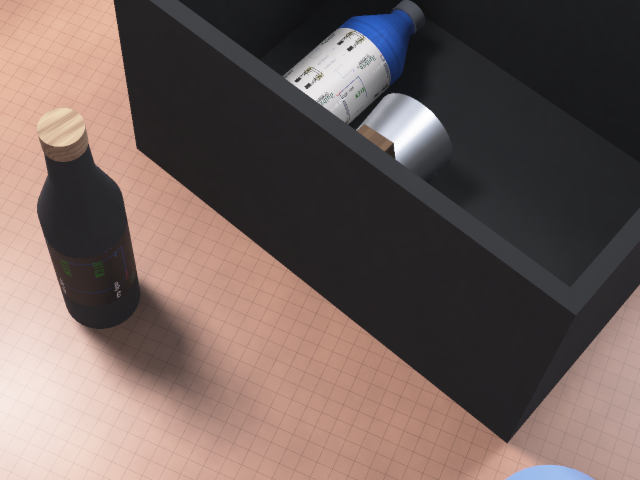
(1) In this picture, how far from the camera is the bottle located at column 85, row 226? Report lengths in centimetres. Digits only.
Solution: 79.1
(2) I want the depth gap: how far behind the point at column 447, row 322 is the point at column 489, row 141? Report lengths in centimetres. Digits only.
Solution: 20.4
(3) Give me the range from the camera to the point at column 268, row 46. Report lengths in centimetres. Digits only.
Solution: 105.3
